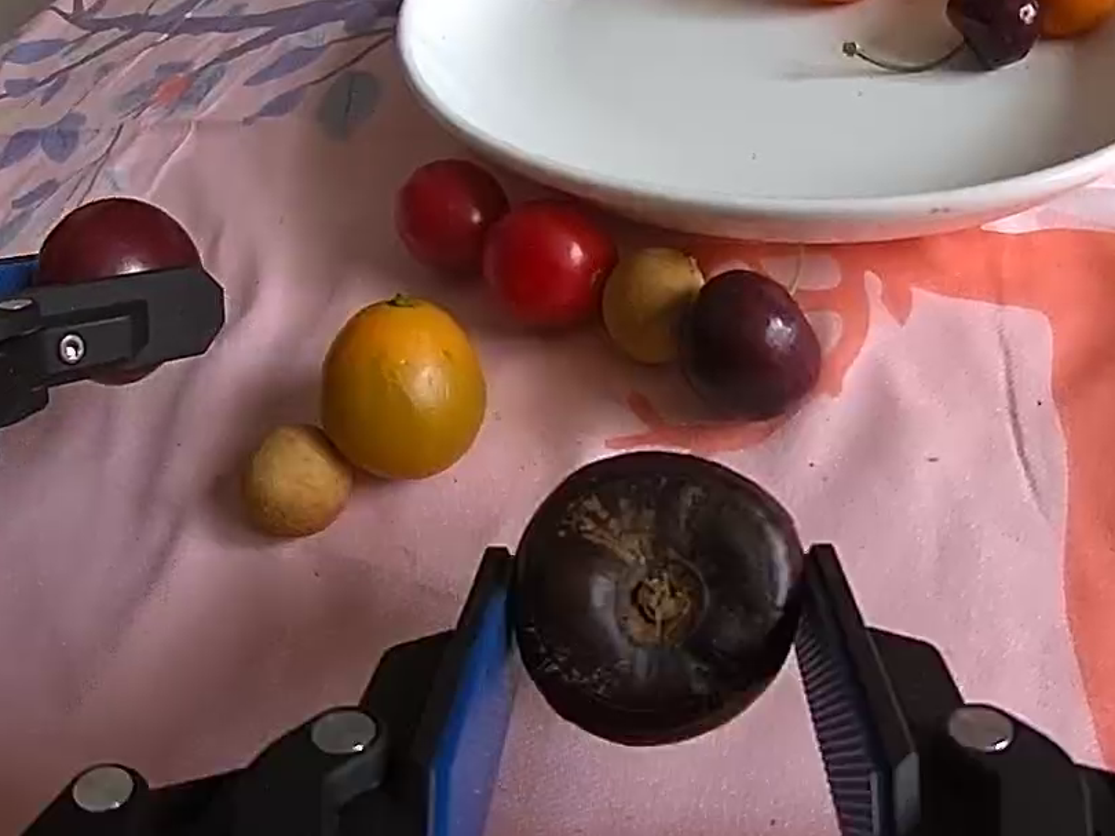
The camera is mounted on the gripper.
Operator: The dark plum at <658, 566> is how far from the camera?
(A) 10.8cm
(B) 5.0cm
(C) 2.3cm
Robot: A
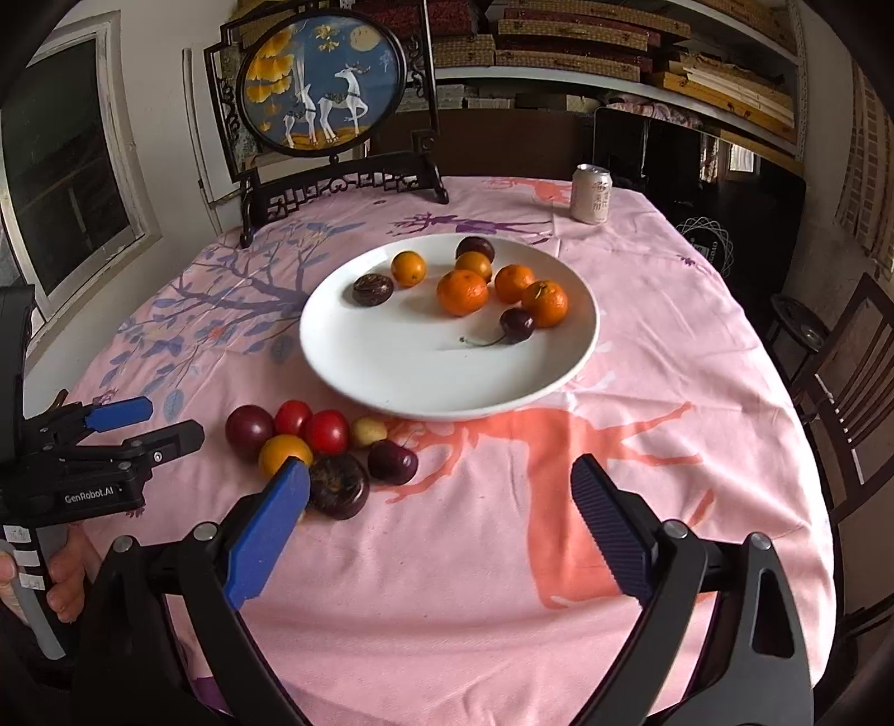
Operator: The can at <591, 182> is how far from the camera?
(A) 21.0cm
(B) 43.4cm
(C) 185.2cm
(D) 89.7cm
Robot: B
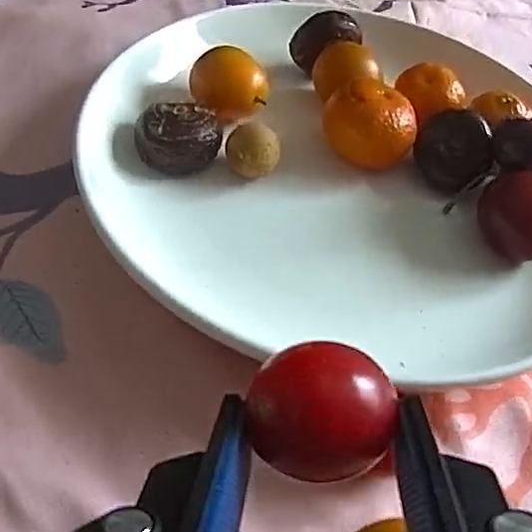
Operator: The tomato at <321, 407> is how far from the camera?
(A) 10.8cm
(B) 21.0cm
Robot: A
